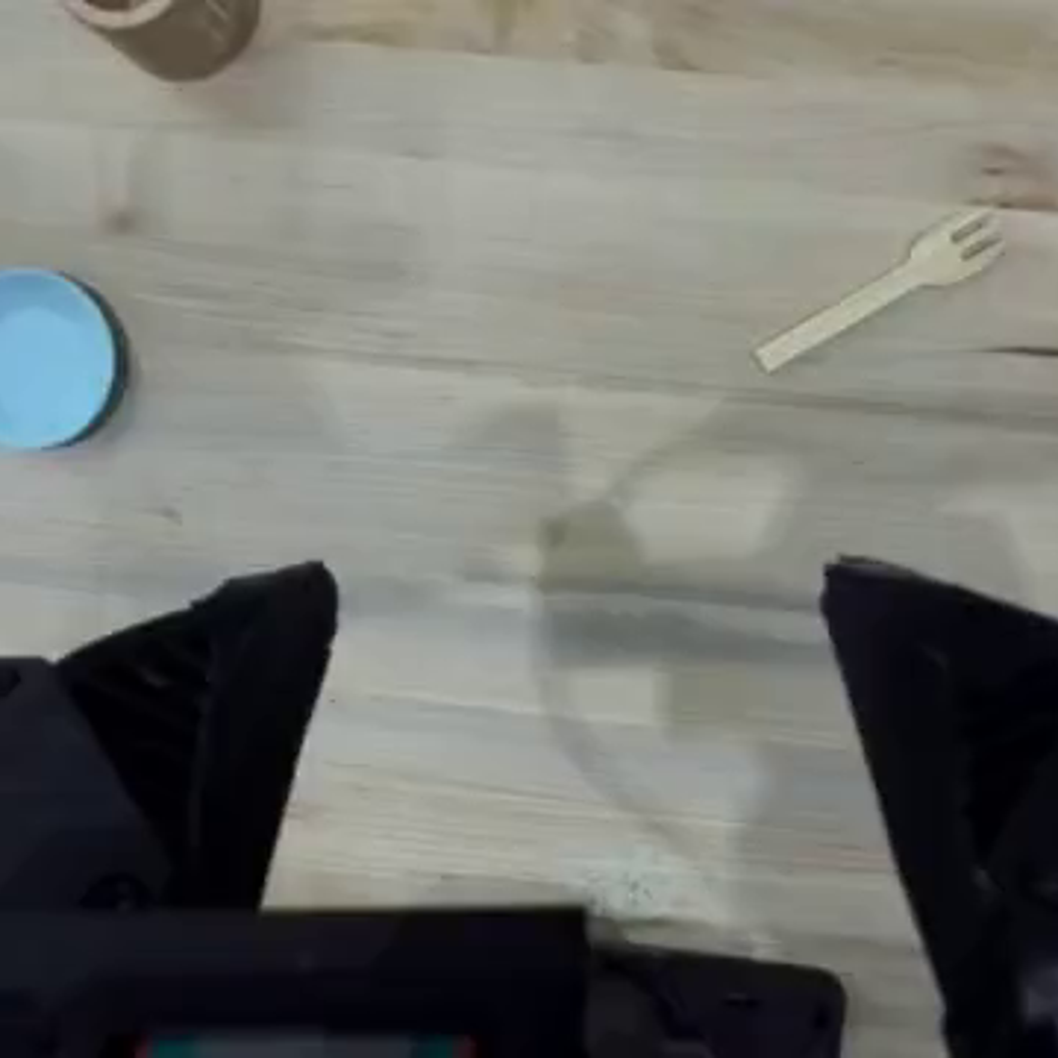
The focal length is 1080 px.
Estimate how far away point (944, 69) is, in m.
0.453
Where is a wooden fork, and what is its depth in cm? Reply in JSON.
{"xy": [959, 248], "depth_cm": 45.3}
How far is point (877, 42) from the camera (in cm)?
45.3
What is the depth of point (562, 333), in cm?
46.7
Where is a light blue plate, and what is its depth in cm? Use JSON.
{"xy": [24, 342], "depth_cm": 47.5}
